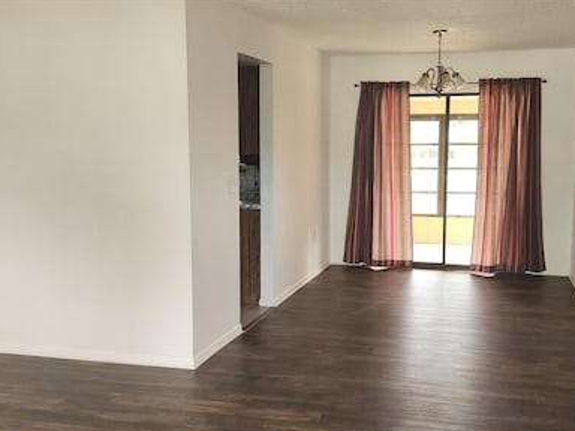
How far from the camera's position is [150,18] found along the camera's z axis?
3.62 metres

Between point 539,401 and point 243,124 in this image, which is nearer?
point 539,401

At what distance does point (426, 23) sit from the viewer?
15.6ft

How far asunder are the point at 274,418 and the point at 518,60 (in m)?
4.74

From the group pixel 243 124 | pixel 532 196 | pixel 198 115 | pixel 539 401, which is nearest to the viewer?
pixel 539 401

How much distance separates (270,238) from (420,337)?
1494 mm

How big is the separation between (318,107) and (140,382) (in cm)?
360

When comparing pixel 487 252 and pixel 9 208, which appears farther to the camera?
pixel 487 252

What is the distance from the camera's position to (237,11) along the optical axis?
4.28 meters

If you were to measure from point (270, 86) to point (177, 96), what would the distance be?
1.52m

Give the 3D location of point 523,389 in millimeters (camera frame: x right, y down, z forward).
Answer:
(1257, 930, 3335)

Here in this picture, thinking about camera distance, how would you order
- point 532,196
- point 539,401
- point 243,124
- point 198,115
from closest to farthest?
point 539,401
point 198,115
point 243,124
point 532,196

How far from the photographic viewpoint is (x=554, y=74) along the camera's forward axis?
6.21 meters

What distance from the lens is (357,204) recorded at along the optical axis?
22.3ft

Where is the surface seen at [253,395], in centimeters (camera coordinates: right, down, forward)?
(-17, 94, 335)

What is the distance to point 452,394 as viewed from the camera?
3305mm

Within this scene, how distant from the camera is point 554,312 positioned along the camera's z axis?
4977 mm

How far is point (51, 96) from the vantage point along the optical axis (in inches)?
152

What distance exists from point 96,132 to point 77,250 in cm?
72

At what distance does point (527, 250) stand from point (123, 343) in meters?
4.25

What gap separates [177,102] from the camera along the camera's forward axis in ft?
11.9

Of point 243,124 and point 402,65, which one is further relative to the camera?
point 402,65

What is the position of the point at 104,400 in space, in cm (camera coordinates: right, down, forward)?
(-93, 94, 333)
